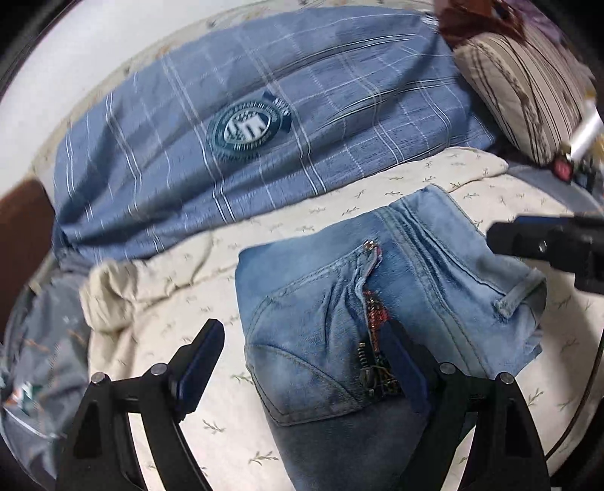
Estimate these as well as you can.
The z-distance from the camera to point x=296, y=247 is 20.7 centimeters.
The distance between the lens and point x=188, y=108 is 32.8 centimeters.
Point x=224, y=360 sits 21.1 centimeters from the camera.
Out of point x=388, y=406 and point x=155, y=377, closest to the camera is point x=155, y=377.
The scene depth at point x=275, y=150 is 35.5 centimeters.
Measured from the camera, point x=320, y=114 is 34.8 centimeters away.
The direct distance between point x=155, y=377 and point x=320, y=114 works out to 42.0 centimeters.
